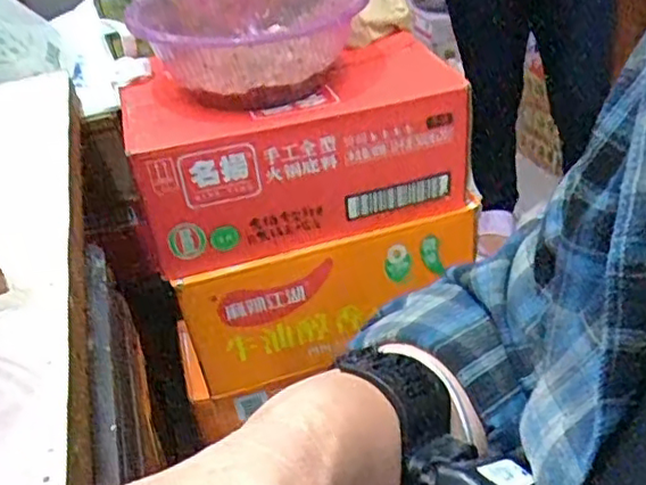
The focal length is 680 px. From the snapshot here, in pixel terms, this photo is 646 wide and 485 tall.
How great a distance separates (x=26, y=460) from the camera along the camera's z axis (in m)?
0.35

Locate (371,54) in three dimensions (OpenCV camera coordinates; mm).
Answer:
(64, -251, 909)

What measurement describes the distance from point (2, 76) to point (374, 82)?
22.63 inches

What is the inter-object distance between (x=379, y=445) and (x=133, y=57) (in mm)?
941

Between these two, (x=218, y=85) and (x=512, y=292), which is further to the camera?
(x=218, y=85)

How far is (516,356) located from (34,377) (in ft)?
0.93

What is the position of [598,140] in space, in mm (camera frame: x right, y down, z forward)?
(99, -37, 245)

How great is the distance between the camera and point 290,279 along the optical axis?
93.0 cm

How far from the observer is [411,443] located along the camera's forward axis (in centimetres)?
23.7

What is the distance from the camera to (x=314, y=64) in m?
0.83

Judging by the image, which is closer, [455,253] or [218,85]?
[218,85]

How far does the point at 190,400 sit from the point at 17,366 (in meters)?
0.58

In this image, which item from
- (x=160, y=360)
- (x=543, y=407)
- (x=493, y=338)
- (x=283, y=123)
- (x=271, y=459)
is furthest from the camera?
(x=160, y=360)

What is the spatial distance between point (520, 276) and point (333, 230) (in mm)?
609

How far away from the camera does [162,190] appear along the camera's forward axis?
83.1 centimetres

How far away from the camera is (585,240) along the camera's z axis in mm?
241

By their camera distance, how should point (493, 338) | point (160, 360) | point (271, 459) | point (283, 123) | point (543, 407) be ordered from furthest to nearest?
point (160, 360) > point (283, 123) > point (493, 338) > point (543, 407) > point (271, 459)

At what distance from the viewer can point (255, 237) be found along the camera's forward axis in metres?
0.89

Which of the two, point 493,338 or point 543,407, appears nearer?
point 543,407

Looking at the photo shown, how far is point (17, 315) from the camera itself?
0.47 m

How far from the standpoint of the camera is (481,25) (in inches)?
50.14

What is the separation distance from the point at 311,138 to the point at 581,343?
619mm

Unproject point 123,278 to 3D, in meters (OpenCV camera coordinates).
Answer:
(-0.249, 0.045, 0.852)
